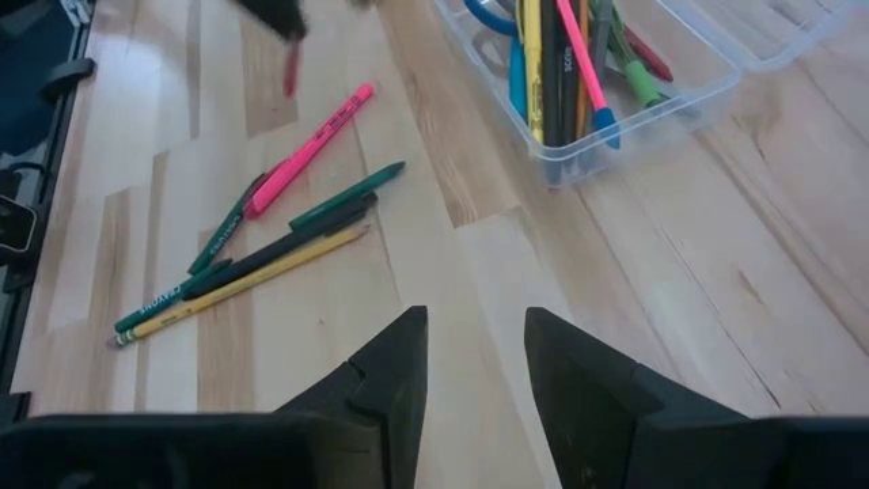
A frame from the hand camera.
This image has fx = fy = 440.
From the wrist camera's view, if the gripper slides left, is it moving toward or away from the pink marker near column 285, row 171? Answer: Toward.
If the camera pans right, will the pink marker near column 285, row 171 drift toward the middle of the frame? Answer: No.
